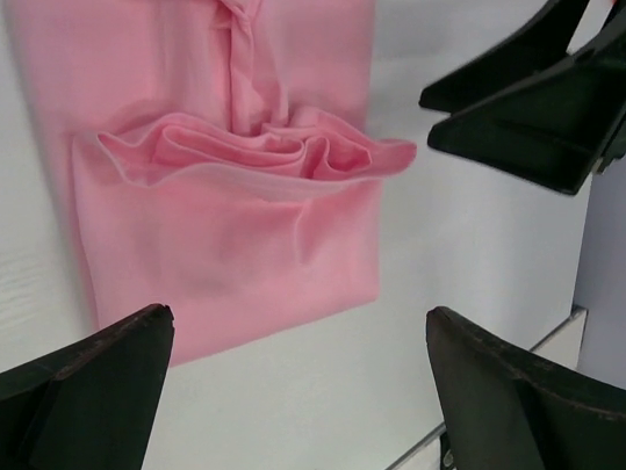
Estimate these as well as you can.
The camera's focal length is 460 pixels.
Question: whats closer to the camera the bunched ridge @ [257, 156] or the point at [502, 388]
Reply in plain English.
Answer: Between the bunched ridge @ [257, 156] and the point at [502, 388], the one more in the foreground is the point at [502, 388].

Question: From where this photo was taken, how far away is the point at [207, 267]? Reply in plain English.
Answer: From the lens, the point at [207, 267] is about 0.289 m away.

Question: From the viewpoint of this shot, is the point at [432, 7] under 0.2 m away? Yes or no?
Answer: no

Question: Tell me the distance from the viewpoint to the point at [78, 27]. Reply in plain English.
Answer: The depth of the point at [78, 27] is 0.223 m.

Question: At what distance from the camera does the point at [142, 240] appear? Reply in plain English.
Answer: The picture puts the point at [142, 240] at a depth of 0.261 m.

